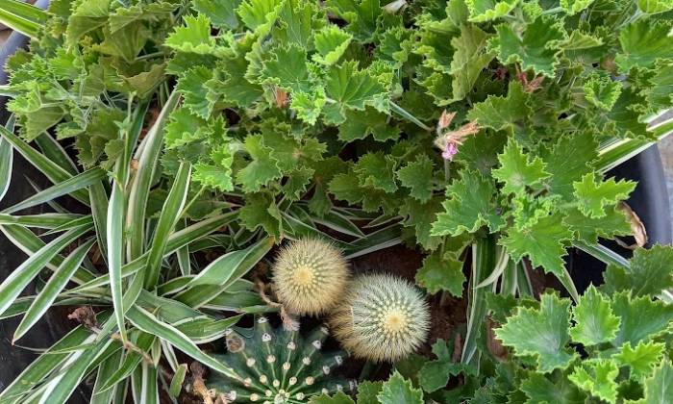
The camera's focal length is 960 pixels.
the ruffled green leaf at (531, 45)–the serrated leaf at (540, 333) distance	198 millimetres.
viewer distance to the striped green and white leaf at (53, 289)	793 millimetres.
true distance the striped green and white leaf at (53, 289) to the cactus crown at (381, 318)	273 millimetres.
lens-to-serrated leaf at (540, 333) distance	649 millimetres.
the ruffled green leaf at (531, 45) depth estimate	664 millimetres.
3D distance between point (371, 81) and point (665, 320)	256 millimetres.
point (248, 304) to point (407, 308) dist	148 millimetres.
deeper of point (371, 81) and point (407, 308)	Point (407, 308).
